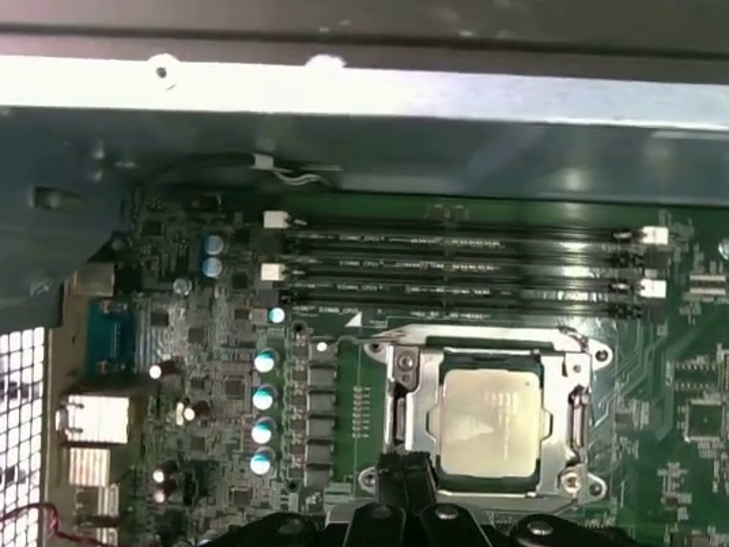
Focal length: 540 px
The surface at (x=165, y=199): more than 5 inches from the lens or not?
Yes
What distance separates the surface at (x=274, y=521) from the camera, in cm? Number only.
10.5
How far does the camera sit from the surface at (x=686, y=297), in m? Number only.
0.223
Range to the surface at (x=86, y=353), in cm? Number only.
21.3
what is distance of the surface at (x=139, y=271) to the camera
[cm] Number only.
22.3
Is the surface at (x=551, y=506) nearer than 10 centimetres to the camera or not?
No
